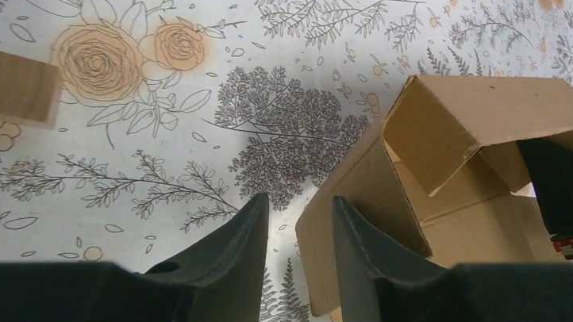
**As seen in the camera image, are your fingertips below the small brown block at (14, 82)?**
yes

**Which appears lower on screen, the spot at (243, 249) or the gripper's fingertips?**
the spot at (243, 249)

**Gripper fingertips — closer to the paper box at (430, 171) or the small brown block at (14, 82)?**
the paper box

